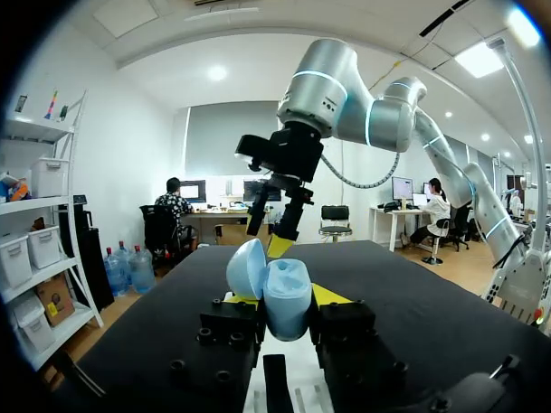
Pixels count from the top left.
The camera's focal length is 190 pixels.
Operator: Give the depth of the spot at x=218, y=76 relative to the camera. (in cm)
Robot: 199.0 cm
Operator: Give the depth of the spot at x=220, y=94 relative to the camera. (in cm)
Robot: 249.8 cm
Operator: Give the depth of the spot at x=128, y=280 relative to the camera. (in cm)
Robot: 143.8 cm
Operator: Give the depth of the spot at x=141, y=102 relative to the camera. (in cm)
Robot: 183.1 cm
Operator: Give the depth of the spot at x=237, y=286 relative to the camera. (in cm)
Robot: 9.3 cm
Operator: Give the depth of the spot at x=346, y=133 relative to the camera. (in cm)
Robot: 31.6 cm
